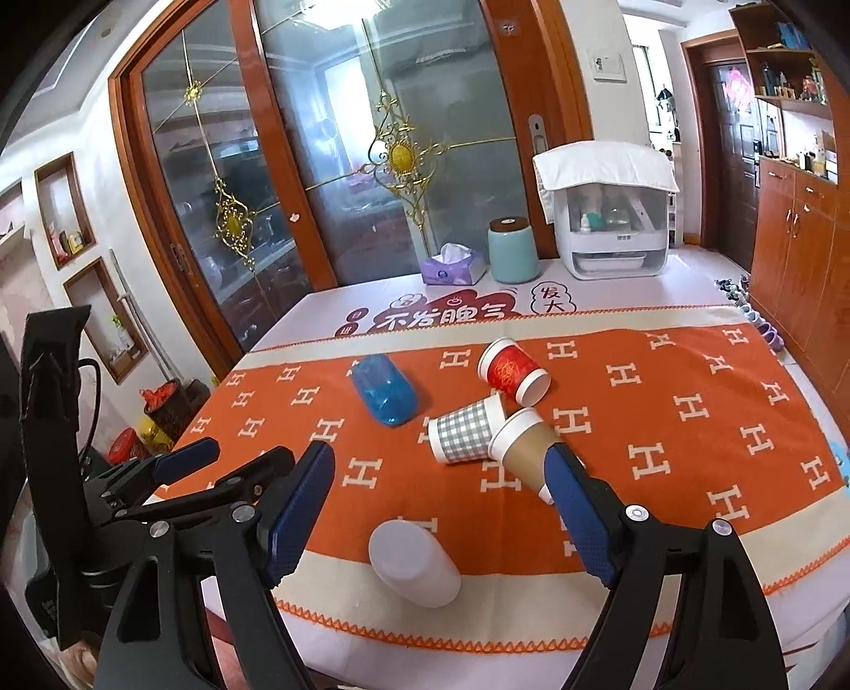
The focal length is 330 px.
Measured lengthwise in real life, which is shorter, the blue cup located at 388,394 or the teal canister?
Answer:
The blue cup
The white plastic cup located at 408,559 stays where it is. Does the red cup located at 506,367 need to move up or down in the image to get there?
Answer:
Down
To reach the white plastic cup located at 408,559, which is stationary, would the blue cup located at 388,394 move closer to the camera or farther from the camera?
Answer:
Closer
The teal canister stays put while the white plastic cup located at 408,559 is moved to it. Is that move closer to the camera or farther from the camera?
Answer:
Farther
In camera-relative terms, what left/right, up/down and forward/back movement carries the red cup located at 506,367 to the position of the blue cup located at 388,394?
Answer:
15.4 centimetres to the left; 3.6 centimetres down; 2.0 centimetres forward
